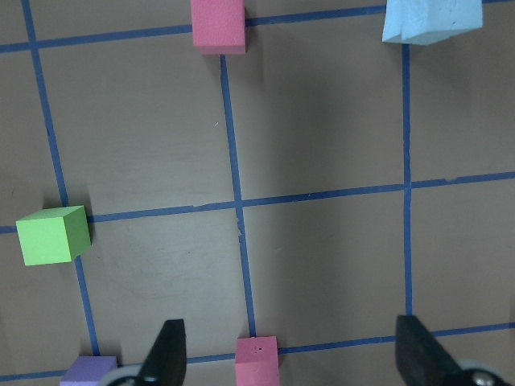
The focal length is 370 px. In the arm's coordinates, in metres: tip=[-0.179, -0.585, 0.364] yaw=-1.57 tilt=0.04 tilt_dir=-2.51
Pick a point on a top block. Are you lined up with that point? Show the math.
Top block: at (217, 19)
Spot straight below the gripper: (263, 197)
Offset right in the picture ≈ -0.049 m
Offset up in the picture ≈ 0.216 m
Picture right, in the arm's axes = (cos(yaw), sin(yaw)) = (cos(-1.57), sin(-1.57)) = (0.001, -1.000)
Picture up, in the arm's axes = (-sin(yaw), cos(yaw)) = (1.000, 0.001)
Move = offset right · picture right + offset up · picture up = -0.049 · (0.001, -1.000) + 0.216 · (1.000, 0.001) = (0.216, 0.049) m
New position = tip + move = (-0.179, -0.585) + (0.216, 0.049) = (0.037, -0.536) m
Length of the move = √(0.216² + 0.049²) = 0.221 m
Lined up (within 0.02 m)? 0.221 ≥ 0.02, so no
